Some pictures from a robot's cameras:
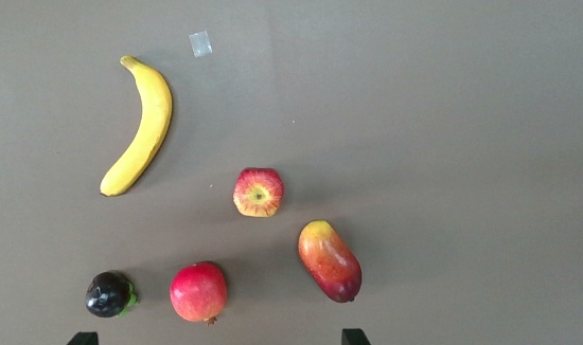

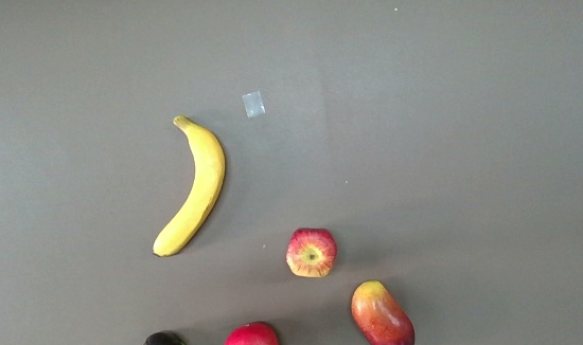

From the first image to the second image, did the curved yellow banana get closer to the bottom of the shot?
Yes.
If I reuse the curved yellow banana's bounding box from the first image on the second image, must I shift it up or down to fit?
Down.
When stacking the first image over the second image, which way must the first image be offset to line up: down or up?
Down.
